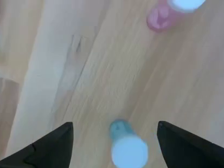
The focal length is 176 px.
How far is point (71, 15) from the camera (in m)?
0.216
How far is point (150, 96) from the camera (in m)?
0.183
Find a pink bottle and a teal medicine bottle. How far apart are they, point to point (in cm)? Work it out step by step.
Pink bottle: pixel (163, 15), depth ≈ 16.7 cm
Teal medicine bottle: pixel (127, 151), depth ≈ 12.6 cm
Gap in the image plane ≈ 12.4 cm
Depth gap = 16.7 − 12.6 = 4.1 cm
Distance = √(gap in the image plane² + depth gap²) = √(12.4² + 4.1²) = 13.1 cm
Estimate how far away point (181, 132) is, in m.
0.086
